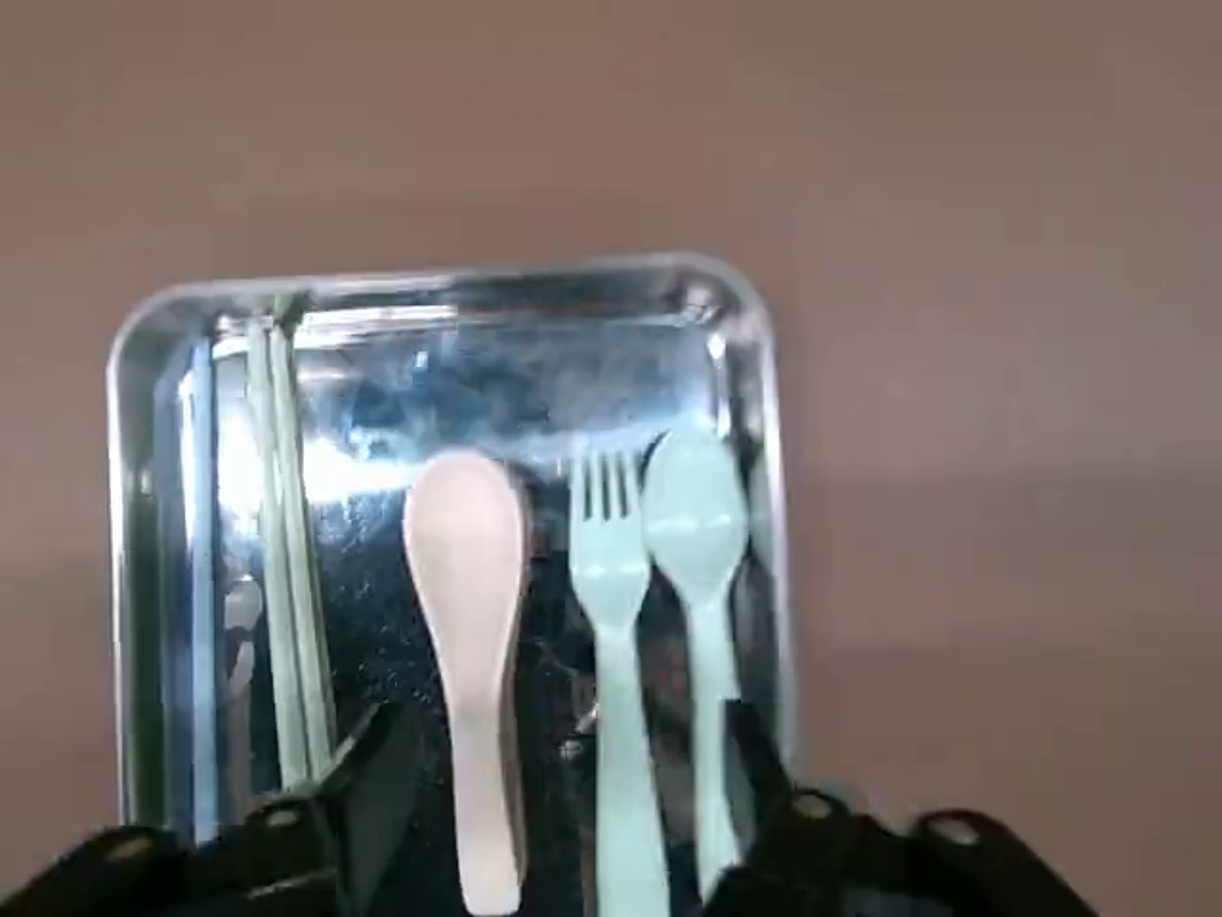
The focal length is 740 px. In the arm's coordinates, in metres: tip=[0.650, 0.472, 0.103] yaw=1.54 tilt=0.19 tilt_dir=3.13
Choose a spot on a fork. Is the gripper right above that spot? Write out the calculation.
Fork: at (608, 558)
Going straight down, the gripper lands at: (589, 650)
Gap right in the image ≈ 0.006 m
Gap up in the image ≈ 0.029 m
Image right, in the arm's axes = (cos(yaw), sin(yaw)) = (cos(1.54), sin(1.54)) = (0.031, 1.000)
Image up, in the arm's axes = (-sin(yaw), cos(yaw)) = (-1.000, 0.031)
Move = gap right × image right + gap up × image up = 0.006 × (0.031, 1.000) + 0.029 × (-1.000, 0.031) = (-0.029, 0.007) m
New position = tip + move = (0.650, 0.472) + (-0.029, 0.007) = (0.621, 0.479) m
Length of the move = √((-0.029)² + 0.007²) = 0.030 m
Lined up (within 0.02 m)? 0.030 ≥ 0.02, so no
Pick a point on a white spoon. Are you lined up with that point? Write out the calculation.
White spoon: at (464, 514)
Going straight down, the gripper lands at: (589, 650)
Gap right in the image ≈ -0.039 m
Gap up in the image ≈ 0.044 m
Image right, in the arm's axes = (cos(yaw), sin(yaw)) = (cos(1.54), sin(1.54)) = (0.031, 1.000)
Image up, in the arm's axes = (-sin(yaw), cos(yaw)) = (-1.000, 0.031)
Move = gap right × image right + gap up × image up = -0.039 × (0.031, 1.000) + 0.044 × (-1.000, 0.031) = (-0.045, -0.038) m
New position = tip + move = (0.650, 0.472) + (-0.045, -0.038) = (0.605, 0.434) m
Length of the move = √((-0.045)² + (-0.038)²) = 0.059 m
Lined up (within 0.02 m)? 0.059 ≥ 0.02, so no
